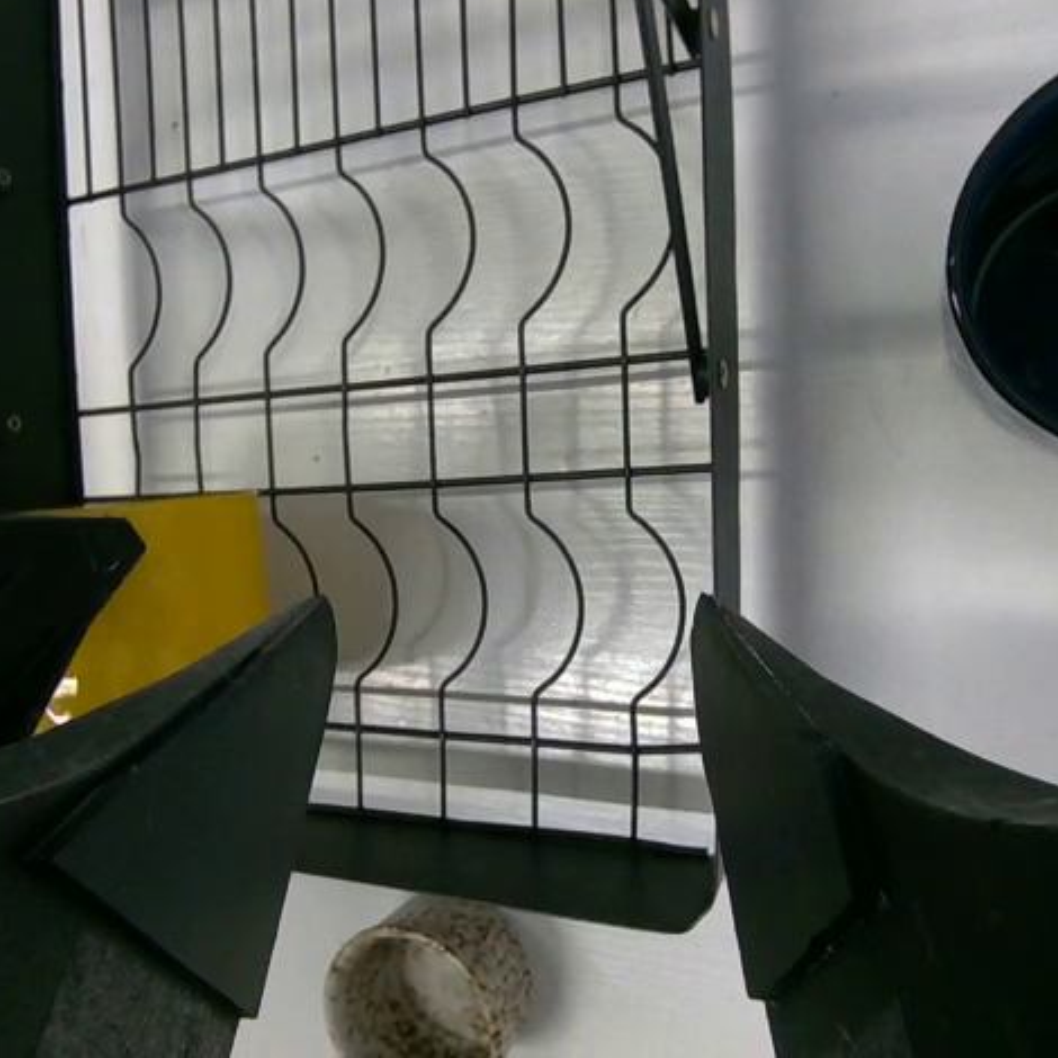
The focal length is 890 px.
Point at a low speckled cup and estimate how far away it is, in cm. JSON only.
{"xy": [435, 980], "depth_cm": 34.5}
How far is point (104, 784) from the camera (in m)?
0.076
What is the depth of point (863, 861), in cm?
7.0
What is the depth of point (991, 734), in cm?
27.3
